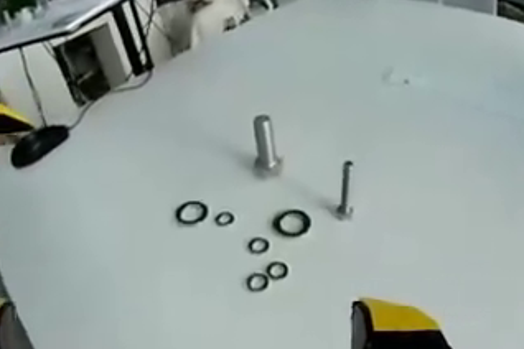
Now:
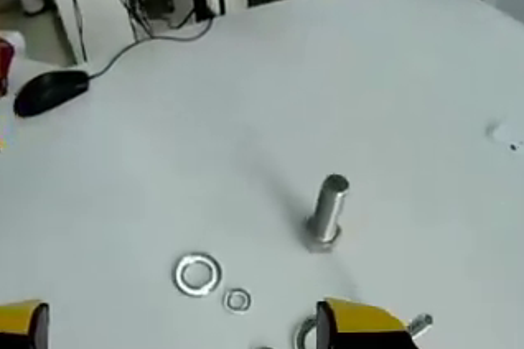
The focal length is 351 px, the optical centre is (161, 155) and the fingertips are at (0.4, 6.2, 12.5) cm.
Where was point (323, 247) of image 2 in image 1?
[273, 172]
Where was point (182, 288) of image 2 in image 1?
[182, 224]
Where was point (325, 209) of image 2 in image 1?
[262, 141]
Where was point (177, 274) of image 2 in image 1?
[176, 218]
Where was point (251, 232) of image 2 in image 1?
[220, 180]
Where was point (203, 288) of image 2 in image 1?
[197, 220]
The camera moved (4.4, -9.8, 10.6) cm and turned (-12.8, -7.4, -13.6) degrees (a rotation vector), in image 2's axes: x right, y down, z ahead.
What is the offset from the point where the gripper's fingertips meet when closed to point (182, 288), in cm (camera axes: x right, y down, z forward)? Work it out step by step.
Match in image 1: (182, 224)
Lens distortion: small
Without the rotation = (182, 224) rotated by (12.8, 7.4, 13.6) degrees = (219, 154)
Parallax in y = 154 - 288 = -134 px
Pixels from centre = 154 - 155 = -1 px
Depth = (focal length · move down - pixels from centre · move ahead) / parallax = (351 · (-9.8) - (-1) · 10.6) / (-134) = (-3439.8 - (-10.6)) / (-134) = -3429.2 / (-134) = 25.6 cm
Right of the camera ≈ 1.6 cm
Down from the camera ≈ 10.3 cm
Offset = (right, down, depth) - fingertips = (1.6, 10.3, 25.6) - (0.4, 6.2, 12.5) = (1.2, 4.1, 13.1) cm
Would closing now pinch that exact spot? no
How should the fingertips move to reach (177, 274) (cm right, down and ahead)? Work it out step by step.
Match in image 1: (176, 218)
Lens distortion: small
Without the rotation = (176, 218) rotated by (12.8, 7.4, 13.6) degrees = (215, 147)
Parallax in y = 147 - 274 = -127 px
Pixels from centre = 147 - 155 = -8 px
Depth = (focal length · move down - pixels from centre · move ahead) / parallax = (351 · (-9.8) - (-8) · 10.6) / (-127) = (-3439.8 - (-84.8)) / (-127) = -3355 / (-127) = 26.4 cm
Right of the camera ≈ 1.2 cm
Down from the camera ≈ 9.4 cm
Offset = (right, down, depth) - fingertips = (1.2, 9.4, 26.4) - (0.4, 6.2, 12.5) = (0.8, 3.2, 13.9) cm
Would closing now pinch that exact spot? no
